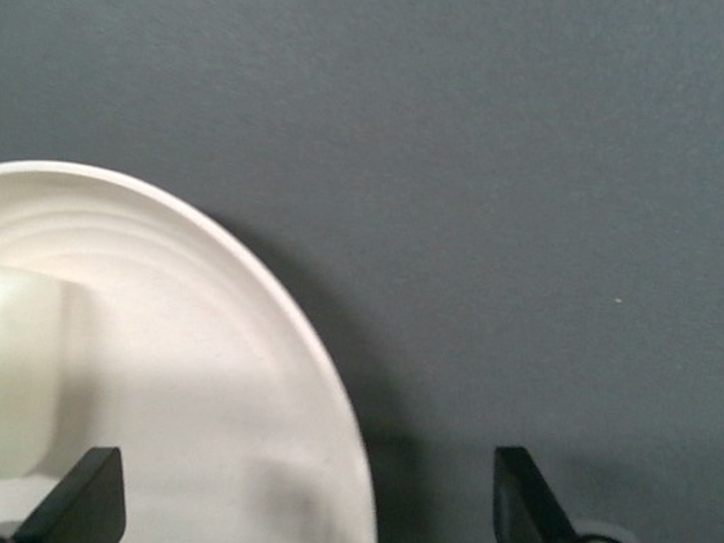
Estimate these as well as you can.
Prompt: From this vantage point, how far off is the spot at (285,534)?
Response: Roughly 7.3 in from the viewpoint.

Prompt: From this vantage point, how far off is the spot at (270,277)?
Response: Roughly 6.8 in from the viewpoint.

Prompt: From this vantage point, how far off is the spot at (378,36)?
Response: Roughly 7.0 in from the viewpoint.

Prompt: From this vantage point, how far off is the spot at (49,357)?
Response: Roughly 7.0 in from the viewpoint.

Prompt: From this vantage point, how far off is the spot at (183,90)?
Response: Roughly 7.5 in from the viewpoint.

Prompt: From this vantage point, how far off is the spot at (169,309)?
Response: Roughly 7.4 in from the viewpoint.

